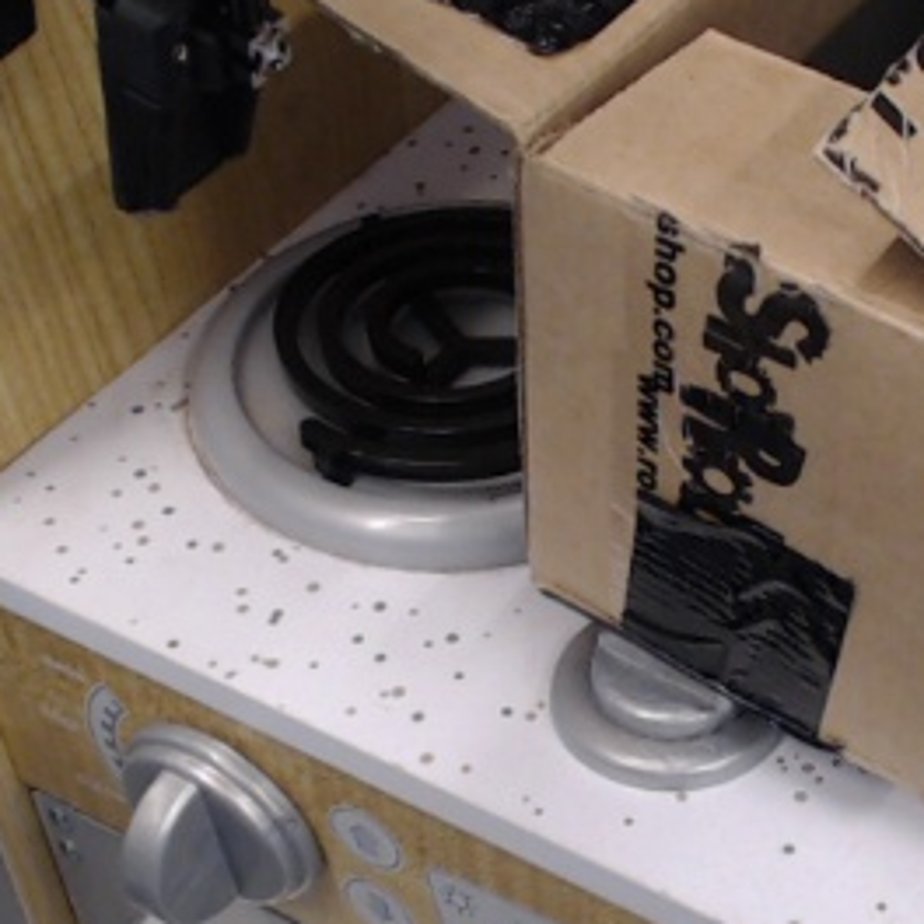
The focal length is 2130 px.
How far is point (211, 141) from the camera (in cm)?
39.7
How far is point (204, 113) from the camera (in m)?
0.391
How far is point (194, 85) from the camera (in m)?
0.368
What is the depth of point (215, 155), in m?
0.401
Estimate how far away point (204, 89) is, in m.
0.371
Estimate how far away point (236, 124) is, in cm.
39.6
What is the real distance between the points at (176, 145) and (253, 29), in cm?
2.9
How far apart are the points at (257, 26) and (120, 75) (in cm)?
2.6
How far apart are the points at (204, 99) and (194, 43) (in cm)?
2.7
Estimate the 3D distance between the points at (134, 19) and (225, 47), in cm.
1.5
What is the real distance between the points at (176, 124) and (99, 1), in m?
0.026
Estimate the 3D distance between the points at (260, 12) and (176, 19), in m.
0.014
